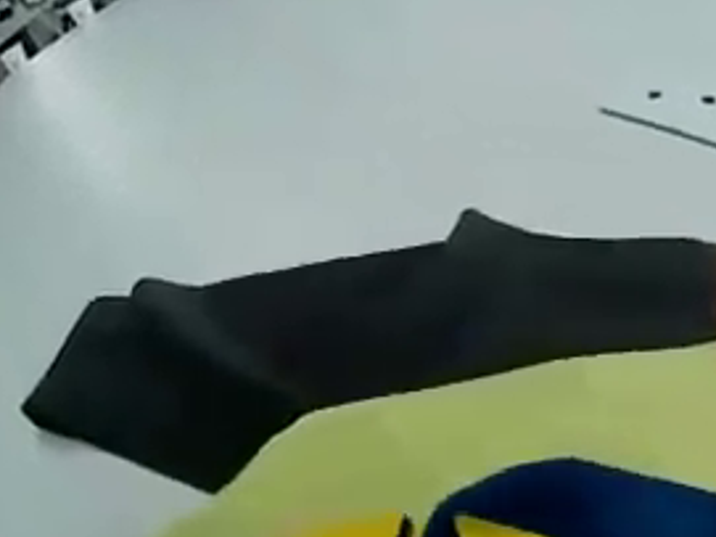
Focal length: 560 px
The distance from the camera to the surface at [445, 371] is 21.4 cm.
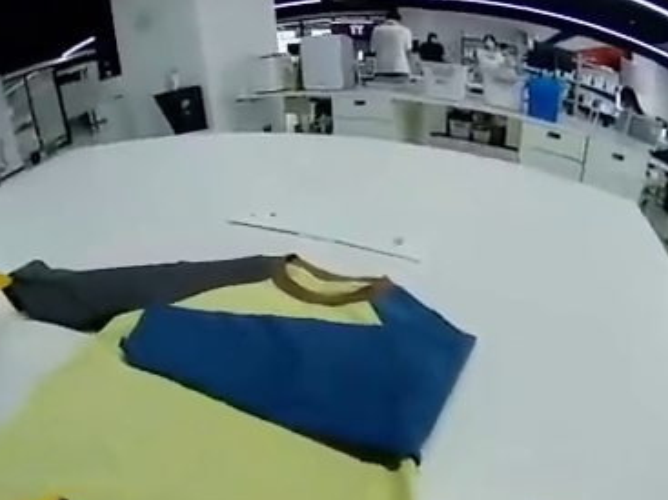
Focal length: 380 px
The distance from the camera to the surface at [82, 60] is 488.9 cm.
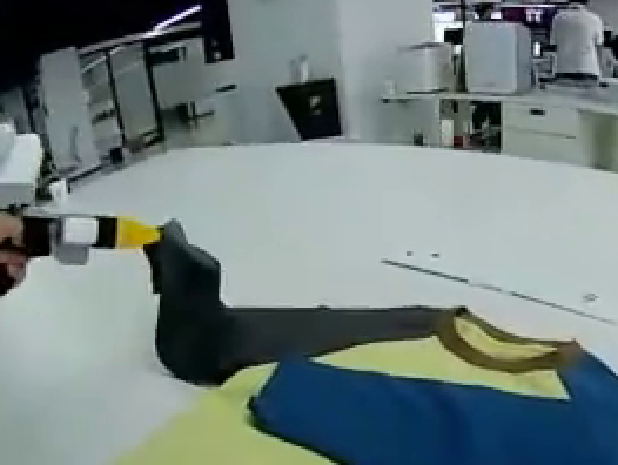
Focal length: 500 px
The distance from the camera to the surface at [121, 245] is 40.9 cm.
